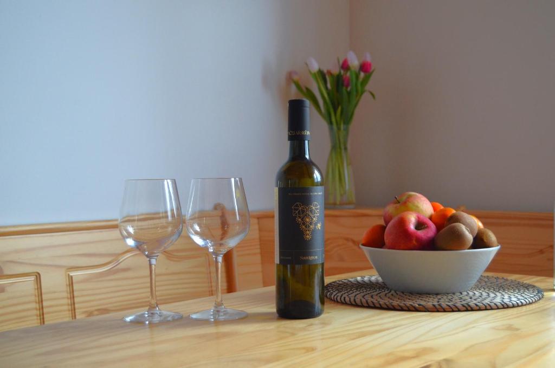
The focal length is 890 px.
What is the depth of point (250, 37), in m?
2.44
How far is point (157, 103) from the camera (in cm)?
218.2
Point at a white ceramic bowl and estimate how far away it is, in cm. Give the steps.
Pixel: (430, 269)
Opposite edges: (374, 268), (484, 269)
Apparent size = √((484 − 374)² + (269 − 268)²) = 110 px
Actual size ≈ 17.3 cm
Distance from the camera = focal length × actual size ÷ apparent size = 890 × 17.3 ÷ 110 = 140.0 cm
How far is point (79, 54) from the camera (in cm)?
200.8
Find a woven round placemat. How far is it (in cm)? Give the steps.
Pixel: (434, 302)
Opposite edges: (324, 294), (542, 297)
Apparent size = √((542 − 324)² + (297 − 294)²) = 218 px
Actual size ≈ 34.4 cm
Distance from the camera = focal length × actual size ÷ apparent size = 890 × 34.4 ÷ 218 = 140.4 cm
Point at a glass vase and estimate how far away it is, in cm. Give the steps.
Pixel: (340, 170)
Opposite edges: (337, 127), (341, 207)
Apparent size = √((341 − 337)² + (207 − 127)²) = 80 px
Actual size ≈ 22.8 cm
Distance from the camera = focal length × actual size ÷ apparent size = 890 × 22.8 ÷ 80 = 253.7 cm
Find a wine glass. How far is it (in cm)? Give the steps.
Pixel: (152, 231)
Opposite edges: (150, 180), (153, 322)
Apparent size = √((153 − 150)² + (322 − 180)²) = 142 px
Actual size ≈ 20.4 cm
Distance from the camera = focal length × actual size ÷ apparent size = 890 × 20.4 ÷ 142 = 127.9 cm
